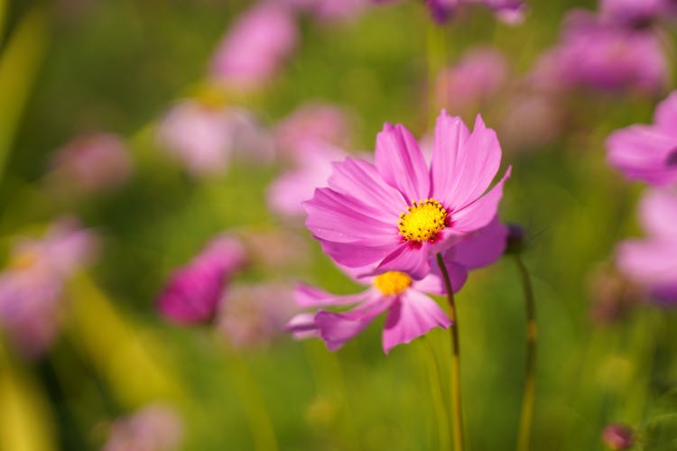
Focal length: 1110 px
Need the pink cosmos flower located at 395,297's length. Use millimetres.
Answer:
76 mm.
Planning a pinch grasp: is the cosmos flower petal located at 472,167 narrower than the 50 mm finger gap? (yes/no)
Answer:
yes
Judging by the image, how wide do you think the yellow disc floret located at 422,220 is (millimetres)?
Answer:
17 mm or so.
